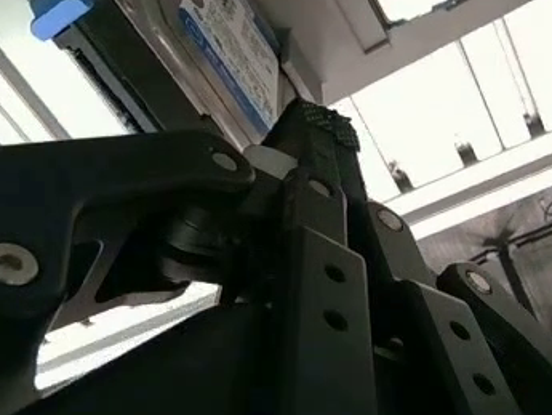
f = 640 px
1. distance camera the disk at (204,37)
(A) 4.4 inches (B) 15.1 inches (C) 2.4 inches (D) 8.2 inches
D
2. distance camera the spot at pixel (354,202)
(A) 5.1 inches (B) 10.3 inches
A
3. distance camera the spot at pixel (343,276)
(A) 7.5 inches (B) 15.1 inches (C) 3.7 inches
C
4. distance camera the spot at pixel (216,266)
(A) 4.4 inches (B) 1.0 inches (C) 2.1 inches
A
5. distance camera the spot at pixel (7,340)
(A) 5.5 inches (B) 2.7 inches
B
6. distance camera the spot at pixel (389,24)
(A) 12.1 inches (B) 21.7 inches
A
